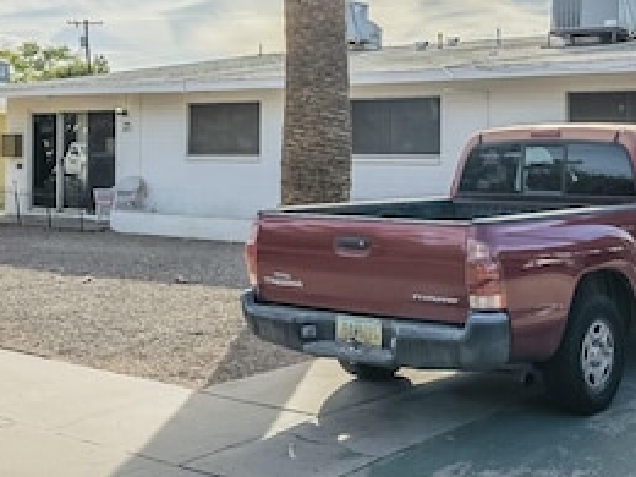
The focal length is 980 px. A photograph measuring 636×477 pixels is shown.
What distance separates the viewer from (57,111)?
22423mm

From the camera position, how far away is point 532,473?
515 centimetres

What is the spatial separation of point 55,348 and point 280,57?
15372mm

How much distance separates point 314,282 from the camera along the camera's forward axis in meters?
6.14

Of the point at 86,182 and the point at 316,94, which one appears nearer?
the point at 316,94

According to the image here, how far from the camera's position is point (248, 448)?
5.80 m

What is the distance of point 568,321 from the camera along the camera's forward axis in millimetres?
5802

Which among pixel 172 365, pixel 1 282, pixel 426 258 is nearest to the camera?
pixel 426 258

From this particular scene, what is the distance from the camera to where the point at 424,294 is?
18.2 feet

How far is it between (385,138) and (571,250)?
11.1 m

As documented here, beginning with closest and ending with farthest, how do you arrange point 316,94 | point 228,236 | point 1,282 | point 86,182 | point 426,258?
point 426,258, point 316,94, point 1,282, point 228,236, point 86,182

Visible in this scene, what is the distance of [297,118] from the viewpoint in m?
9.93

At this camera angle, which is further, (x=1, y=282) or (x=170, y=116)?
(x=170, y=116)

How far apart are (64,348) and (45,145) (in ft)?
49.8

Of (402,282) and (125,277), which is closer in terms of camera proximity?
(402,282)

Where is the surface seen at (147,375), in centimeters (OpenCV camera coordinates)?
(-125, 101, 769)

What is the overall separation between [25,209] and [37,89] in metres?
3.02

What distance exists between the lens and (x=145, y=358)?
8.24 metres

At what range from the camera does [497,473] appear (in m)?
5.17

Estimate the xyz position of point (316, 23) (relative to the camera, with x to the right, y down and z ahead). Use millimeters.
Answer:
(-10, -2184, 9823)

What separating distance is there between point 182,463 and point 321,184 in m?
4.78

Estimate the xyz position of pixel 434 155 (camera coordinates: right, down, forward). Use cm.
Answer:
(192, -137, 1594)

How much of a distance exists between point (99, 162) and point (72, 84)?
1.78m
